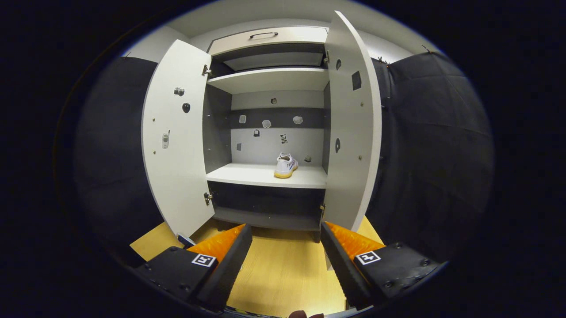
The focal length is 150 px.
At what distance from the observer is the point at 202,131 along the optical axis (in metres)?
0.452

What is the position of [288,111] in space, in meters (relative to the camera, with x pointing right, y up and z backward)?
(0.025, 0.291, -0.670)

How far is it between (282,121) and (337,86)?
419 millimetres

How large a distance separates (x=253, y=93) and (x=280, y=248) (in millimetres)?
847

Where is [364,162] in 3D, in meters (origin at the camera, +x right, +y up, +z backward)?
(0.117, -0.001, -0.180)

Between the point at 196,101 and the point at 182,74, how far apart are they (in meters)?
0.133

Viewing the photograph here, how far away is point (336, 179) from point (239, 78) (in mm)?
506

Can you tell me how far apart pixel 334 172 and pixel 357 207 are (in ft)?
0.579

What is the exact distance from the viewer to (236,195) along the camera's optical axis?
714mm

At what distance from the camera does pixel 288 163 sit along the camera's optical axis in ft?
1.690

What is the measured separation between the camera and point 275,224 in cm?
48.9

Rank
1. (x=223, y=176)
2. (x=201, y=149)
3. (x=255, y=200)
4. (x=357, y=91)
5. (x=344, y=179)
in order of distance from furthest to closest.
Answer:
(x=255, y=200)
(x=223, y=176)
(x=201, y=149)
(x=344, y=179)
(x=357, y=91)

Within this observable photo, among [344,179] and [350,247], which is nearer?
[350,247]

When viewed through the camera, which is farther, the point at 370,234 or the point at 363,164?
the point at 370,234

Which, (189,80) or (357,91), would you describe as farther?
(189,80)

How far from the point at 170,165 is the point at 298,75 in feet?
1.721

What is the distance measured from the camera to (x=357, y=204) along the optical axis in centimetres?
18.6

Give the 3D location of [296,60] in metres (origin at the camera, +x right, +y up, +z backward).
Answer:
(0.064, 0.559, -0.508)

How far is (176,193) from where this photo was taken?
1.045ft

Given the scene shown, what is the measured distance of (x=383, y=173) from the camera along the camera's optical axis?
2.893 feet

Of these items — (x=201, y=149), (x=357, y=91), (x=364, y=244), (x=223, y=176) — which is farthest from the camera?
(x=223, y=176)

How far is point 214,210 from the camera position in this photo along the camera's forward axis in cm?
54.4

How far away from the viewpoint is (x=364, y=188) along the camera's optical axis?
0.561 ft
